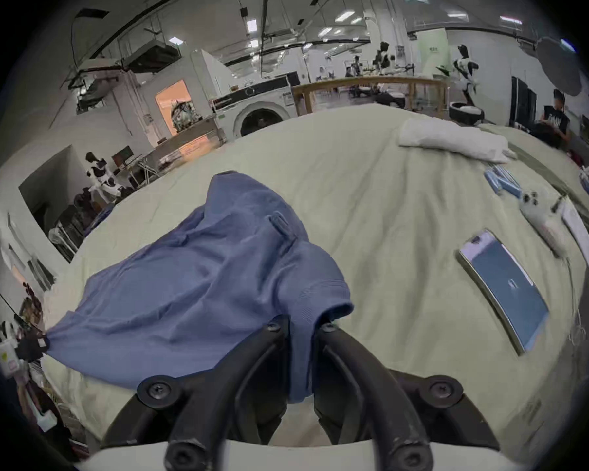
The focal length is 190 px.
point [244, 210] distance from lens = 0.215 m
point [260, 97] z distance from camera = 1.120 m
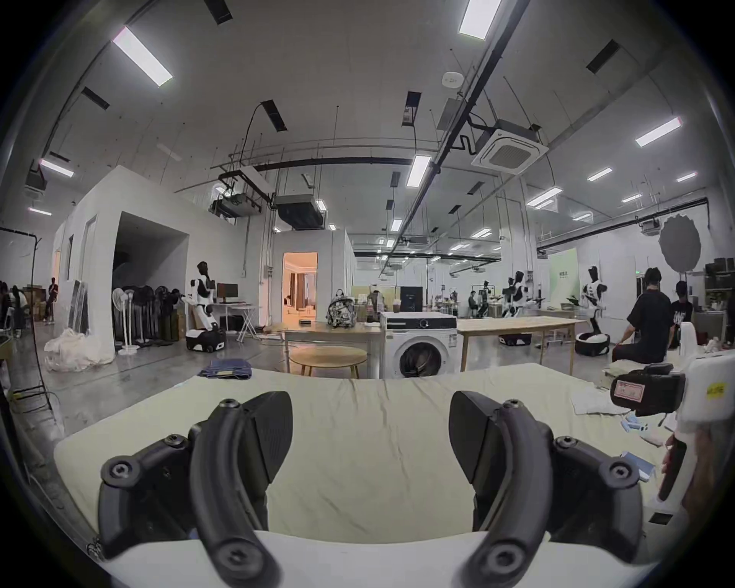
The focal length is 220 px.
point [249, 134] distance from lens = 4.328 m
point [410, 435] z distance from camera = 0.585 m
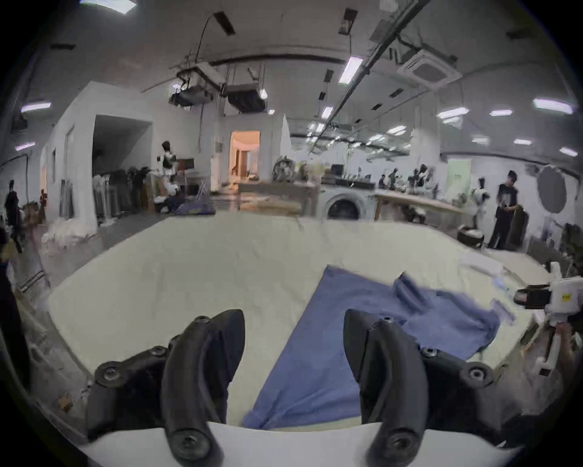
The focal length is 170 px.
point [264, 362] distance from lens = 0.249 m
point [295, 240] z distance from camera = 0.765 m
